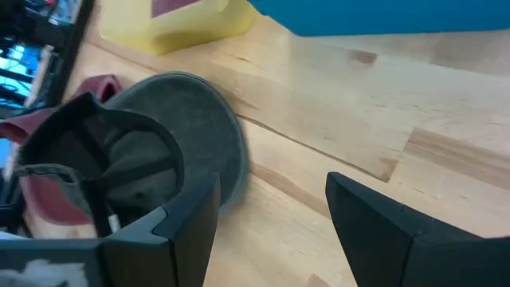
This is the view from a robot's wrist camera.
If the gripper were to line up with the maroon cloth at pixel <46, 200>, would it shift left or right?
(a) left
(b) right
a
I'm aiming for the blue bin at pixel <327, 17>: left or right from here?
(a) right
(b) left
a
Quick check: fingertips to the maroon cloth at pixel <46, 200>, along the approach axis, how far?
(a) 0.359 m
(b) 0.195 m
b
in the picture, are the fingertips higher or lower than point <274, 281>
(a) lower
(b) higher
b
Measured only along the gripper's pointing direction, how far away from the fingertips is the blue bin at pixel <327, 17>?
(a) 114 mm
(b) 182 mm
a
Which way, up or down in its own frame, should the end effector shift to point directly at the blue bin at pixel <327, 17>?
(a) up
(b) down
a
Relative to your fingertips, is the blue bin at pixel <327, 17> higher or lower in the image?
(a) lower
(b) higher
b
